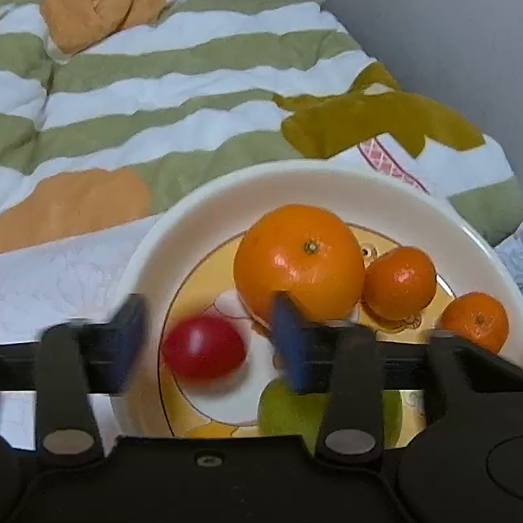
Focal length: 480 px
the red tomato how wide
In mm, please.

roughly 32 mm

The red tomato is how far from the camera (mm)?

roughly 177 mm

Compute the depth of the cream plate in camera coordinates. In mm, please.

roughly 247 mm

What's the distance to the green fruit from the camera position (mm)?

roughly 149 mm

